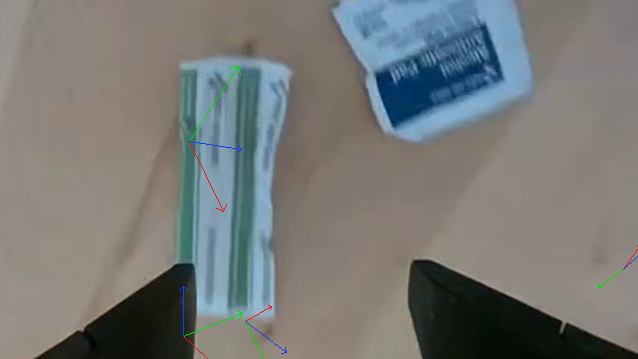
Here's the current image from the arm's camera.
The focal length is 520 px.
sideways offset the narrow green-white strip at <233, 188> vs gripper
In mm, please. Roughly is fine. Left 16 millimetres.
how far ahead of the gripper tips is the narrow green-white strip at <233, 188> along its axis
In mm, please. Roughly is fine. ~58 millimetres.
